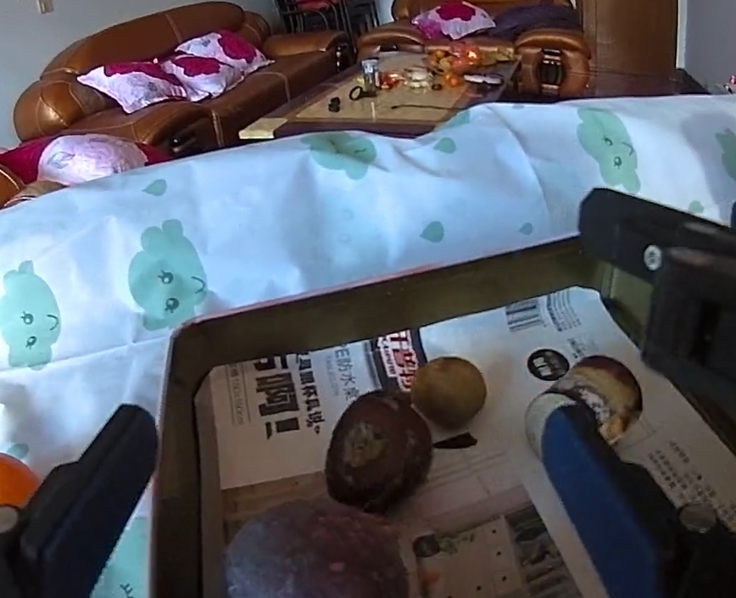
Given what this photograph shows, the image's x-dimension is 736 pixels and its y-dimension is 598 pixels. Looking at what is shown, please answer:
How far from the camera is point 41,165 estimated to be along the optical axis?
111.9 cm

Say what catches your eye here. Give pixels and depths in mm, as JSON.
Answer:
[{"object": "tin tray", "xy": [186, 366], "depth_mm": 194}]

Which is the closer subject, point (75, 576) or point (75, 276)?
point (75, 576)

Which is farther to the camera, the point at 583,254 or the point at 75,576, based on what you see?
the point at 583,254

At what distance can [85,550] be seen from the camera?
0.071 m

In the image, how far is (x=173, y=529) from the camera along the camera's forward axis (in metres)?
0.135

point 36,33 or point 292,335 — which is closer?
point 292,335

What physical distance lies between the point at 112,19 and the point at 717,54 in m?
4.072

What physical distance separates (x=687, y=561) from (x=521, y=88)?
331.6 centimetres

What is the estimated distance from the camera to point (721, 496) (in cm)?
14.5

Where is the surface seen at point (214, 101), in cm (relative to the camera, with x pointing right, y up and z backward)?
(-71.9, 92.6, -224.3)

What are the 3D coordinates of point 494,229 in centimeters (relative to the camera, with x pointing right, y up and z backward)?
(7.3, 3.9, -28.9)

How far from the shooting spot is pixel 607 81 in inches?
136.99

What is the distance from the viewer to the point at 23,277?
0.254 m

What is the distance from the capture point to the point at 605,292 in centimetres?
23.7

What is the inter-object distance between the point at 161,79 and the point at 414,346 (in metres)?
2.325

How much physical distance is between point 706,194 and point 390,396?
28.1 cm

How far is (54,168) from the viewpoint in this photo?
3.630 ft
